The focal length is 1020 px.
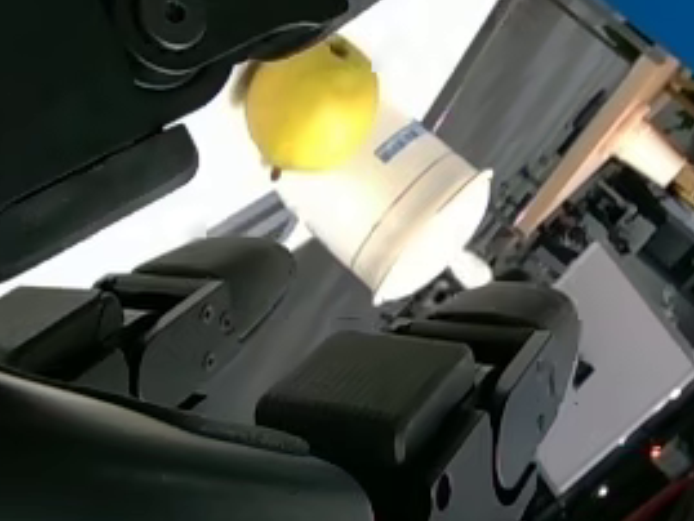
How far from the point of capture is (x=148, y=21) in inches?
3.06

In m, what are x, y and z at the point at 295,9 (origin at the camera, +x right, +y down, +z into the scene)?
(-0.004, -0.022, 0.088)

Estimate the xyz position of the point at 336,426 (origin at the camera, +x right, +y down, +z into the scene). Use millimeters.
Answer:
(-1, 17, 107)

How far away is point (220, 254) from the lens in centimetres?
15.2

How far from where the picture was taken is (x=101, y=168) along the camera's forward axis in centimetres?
8.2

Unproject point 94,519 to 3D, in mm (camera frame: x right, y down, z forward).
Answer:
(-16, 16, 65)

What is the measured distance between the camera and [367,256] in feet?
1.701

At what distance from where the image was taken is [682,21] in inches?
50.72

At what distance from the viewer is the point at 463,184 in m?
0.515

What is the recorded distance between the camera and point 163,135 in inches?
3.35

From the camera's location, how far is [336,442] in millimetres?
106

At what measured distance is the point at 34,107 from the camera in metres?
0.075
